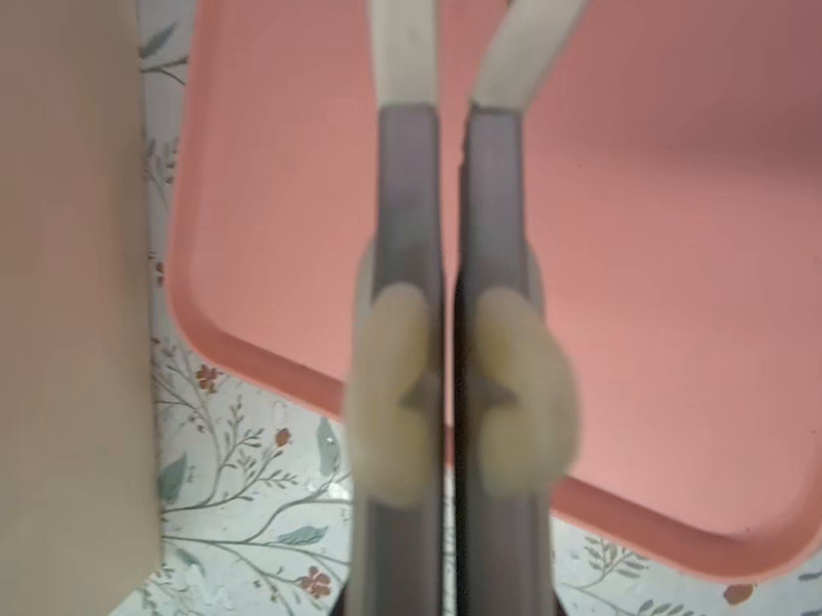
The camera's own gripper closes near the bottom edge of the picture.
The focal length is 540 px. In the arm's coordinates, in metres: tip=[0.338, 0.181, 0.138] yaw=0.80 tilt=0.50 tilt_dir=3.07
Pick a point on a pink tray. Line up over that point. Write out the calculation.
Pink tray: at (726, 149)
Spot straight below the gripper: (546, 397)
Offset right in the image: about 0.058 m
Offset up in the image: about 0.084 m
Image right, in the arm's axes = (cos(yaw), sin(yaw)) = (cos(0.80), sin(0.80)) = (0.697, 0.717)
Image up, in the arm's axes = (-sin(yaw), cos(yaw)) = (-0.717, 0.697)
Move = offset right * image right + offset up * image up = 0.058 * (0.697, 0.717) + 0.084 * (-0.717, 0.697) = (-0.020, 0.100) m
Target = tip + move = (0.338, 0.181) + (-0.020, 0.100) = (0.318, 0.281) m
Distance to move = sqrt((-0.020)^2 + 0.100^2) = 0.102 m
Lined up before moving (within 0.02 m)? 0.102 >= 0.02, so no
